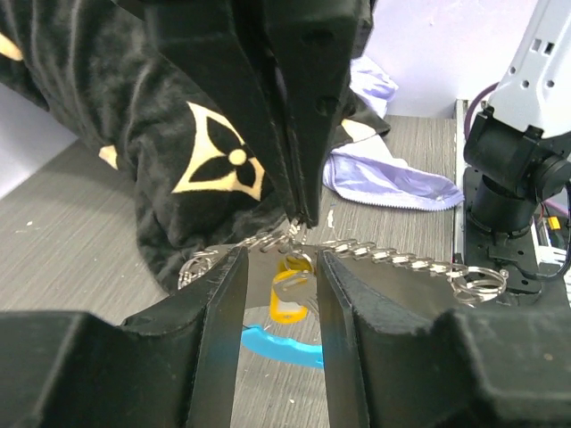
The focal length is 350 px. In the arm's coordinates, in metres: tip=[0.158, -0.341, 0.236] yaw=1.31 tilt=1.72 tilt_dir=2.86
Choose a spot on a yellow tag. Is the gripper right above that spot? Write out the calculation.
Yellow tag: pixel (554, 222)
Going straight down, the gripper lands at: (280, 255)
Offset right in the image: about 0.302 m
Offset up in the image: about 0.210 m
Image right, in the arm's axes = (cos(yaw), sin(yaw)) = (cos(1.31), sin(1.31)) = (0.258, 0.966)
Image up, in the arm's axes = (-sin(yaw), cos(yaw)) = (-0.966, 0.258)
Move = offset right * image right + offset up * image up = 0.302 * (0.258, 0.966) + 0.210 * (-0.966, 0.258) = (-0.125, 0.346) m
New position = tip + move = (0.158, -0.341) + (-0.125, 0.346) = (0.033, 0.005) m
Distance to move = sqrt((-0.125)^2 + 0.346^2) = 0.368 m
Lined up (within 0.02 m)? 0.368 >= 0.02, so no
